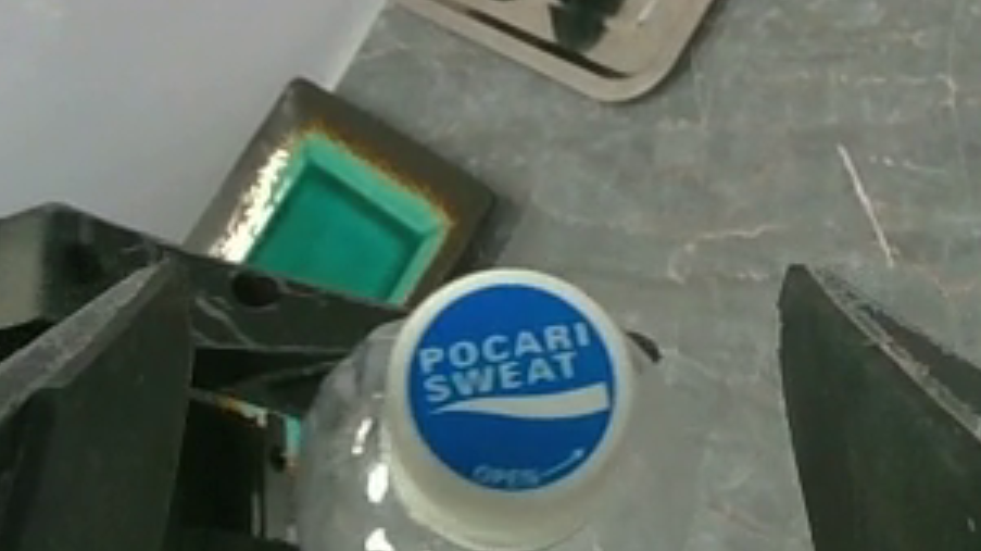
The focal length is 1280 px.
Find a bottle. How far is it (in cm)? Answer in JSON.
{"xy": [497, 458], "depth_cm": 14.5}
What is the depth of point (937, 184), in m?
0.56
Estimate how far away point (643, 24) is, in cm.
69.7
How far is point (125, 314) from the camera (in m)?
0.13
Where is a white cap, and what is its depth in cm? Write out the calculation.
Location: (513, 373)
Edge pixels: (389, 412), (627, 412)
Size in the image = 627 - 389 = 238 px
True size ~ 2.8 cm
Depth = focal length * true size / size in the image = 1280 * 2.8 / 238 = 15.1 cm
